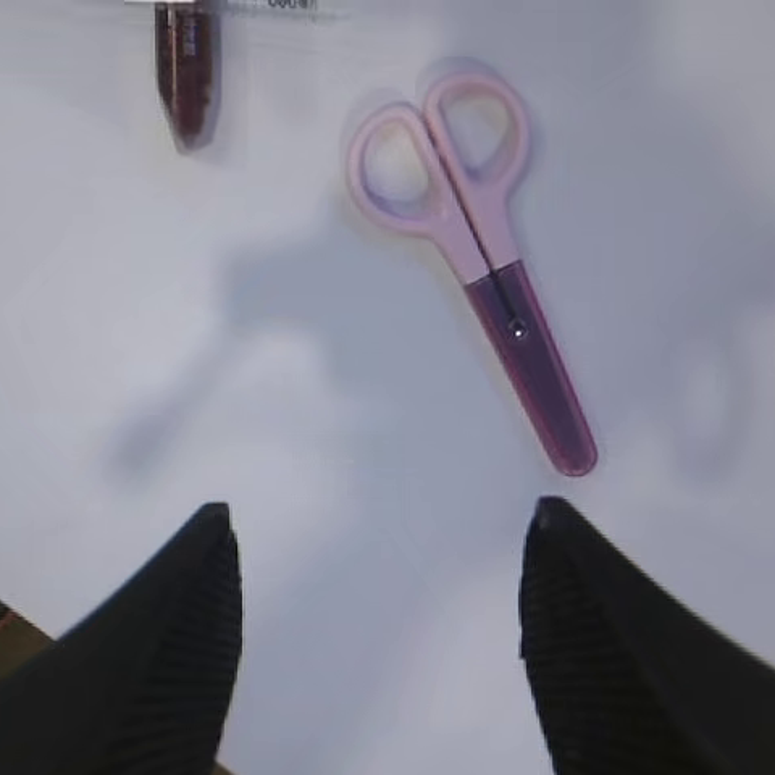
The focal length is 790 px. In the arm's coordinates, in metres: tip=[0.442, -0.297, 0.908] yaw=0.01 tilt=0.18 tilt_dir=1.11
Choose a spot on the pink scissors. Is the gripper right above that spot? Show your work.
Pink scissors: at (459, 213)
Where the gripper would land: (337, 341)
Error right in the image ≈ 0.035 m
Error up in the image ≈ 0.037 m
Image right, in the arm's axes = (cos(yaw), sin(yaw)) = (cos(0.01), sin(0.01)) = (1.000, 0.010)
Image up, in the arm's axes = (-sin(yaw), cos(yaw)) = (-0.010, 1.000)
Move = error right × image right + error up × image up = 0.035 × (1.000, 0.010) + 0.037 × (-0.010, 1.000) = (0.035, 0.037) m
Target = tip + move = (0.442, -0.297) + (0.035, 0.037) = (0.477, -0.260) m
Distance to move = √(0.035² + 0.037²) = 0.051 m
Lined up (within 0.02 m)? 0.051 ≥ 0.02, so no
